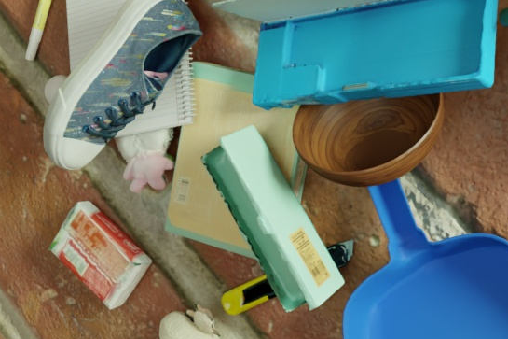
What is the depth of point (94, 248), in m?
1.003
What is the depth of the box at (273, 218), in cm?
84.7
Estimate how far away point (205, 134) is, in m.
0.902
